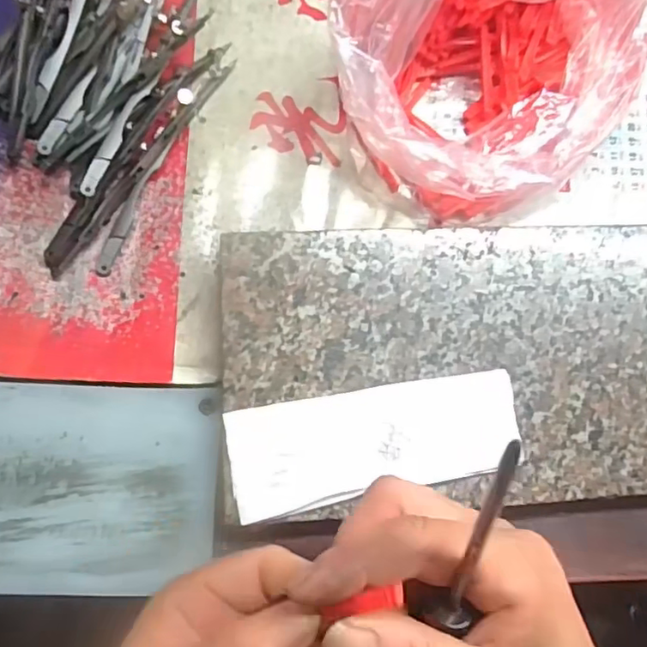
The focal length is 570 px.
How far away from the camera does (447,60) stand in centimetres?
31.2

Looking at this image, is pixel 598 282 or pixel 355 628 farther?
pixel 598 282

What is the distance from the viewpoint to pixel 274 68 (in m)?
0.312

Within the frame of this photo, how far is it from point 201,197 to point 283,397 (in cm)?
11.3

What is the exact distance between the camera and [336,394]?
10.17 inches

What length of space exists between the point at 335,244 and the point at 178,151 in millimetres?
99

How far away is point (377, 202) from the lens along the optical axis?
0.301 metres

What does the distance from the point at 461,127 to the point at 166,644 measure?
28.0 centimetres

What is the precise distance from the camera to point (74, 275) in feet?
0.930

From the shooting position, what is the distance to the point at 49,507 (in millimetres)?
258

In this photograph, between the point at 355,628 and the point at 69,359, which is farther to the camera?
the point at 69,359

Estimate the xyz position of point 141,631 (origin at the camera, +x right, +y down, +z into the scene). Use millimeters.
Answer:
(-66, 113, 204)

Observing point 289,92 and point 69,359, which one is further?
point 289,92

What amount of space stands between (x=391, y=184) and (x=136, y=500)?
0.202m

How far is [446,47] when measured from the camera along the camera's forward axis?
307mm

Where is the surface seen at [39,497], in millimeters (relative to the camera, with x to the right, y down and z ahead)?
(-129, 80, 258)

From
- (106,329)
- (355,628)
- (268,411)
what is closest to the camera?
(355,628)

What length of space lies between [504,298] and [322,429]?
0.107 m

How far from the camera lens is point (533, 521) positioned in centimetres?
27.6

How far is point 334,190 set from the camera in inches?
11.87

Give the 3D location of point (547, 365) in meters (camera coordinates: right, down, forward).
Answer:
(0.106, 0.021, 0.267)

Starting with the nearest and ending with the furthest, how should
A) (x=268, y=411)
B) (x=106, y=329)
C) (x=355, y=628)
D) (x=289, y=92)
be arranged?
(x=355, y=628) → (x=268, y=411) → (x=106, y=329) → (x=289, y=92)
